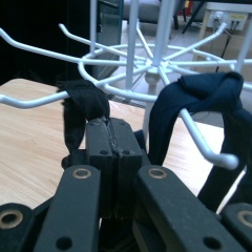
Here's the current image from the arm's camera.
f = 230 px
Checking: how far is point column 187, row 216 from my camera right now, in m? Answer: 0.06 meters
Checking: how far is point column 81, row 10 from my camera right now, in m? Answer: 1.22 meters
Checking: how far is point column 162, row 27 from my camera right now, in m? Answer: 0.14 meters
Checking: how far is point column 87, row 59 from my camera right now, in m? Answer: 0.15 meters
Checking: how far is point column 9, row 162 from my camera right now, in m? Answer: 0.33 meters
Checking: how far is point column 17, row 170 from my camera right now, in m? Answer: 0.32 meters
